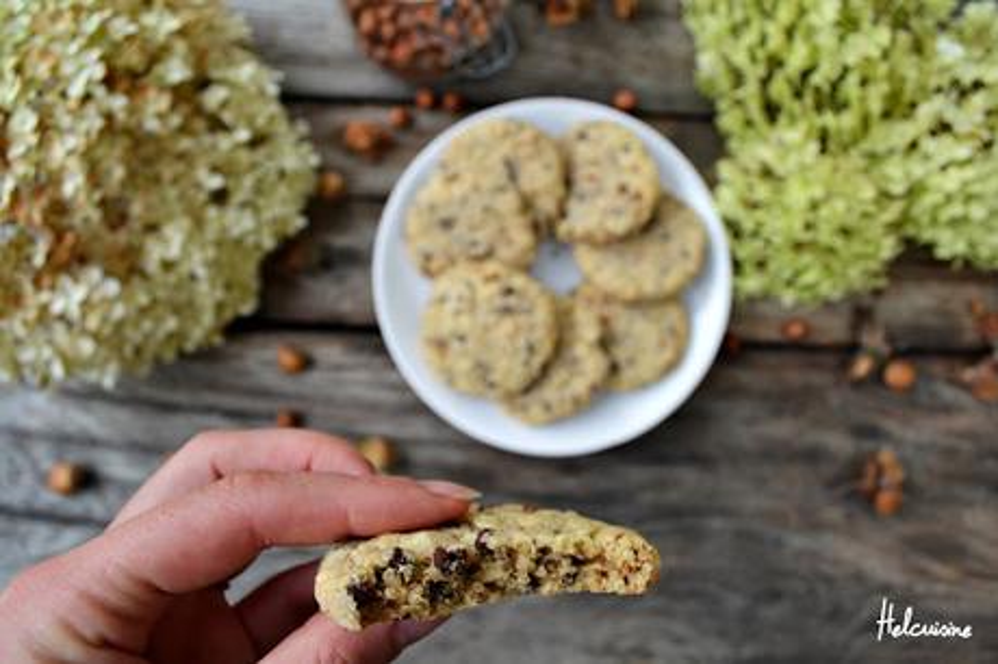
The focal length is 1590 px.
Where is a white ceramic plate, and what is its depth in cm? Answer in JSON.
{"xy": [560, 276], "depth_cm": 92.1}
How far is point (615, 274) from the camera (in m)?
0.89
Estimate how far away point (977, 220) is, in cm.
88.0
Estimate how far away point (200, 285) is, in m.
0.87
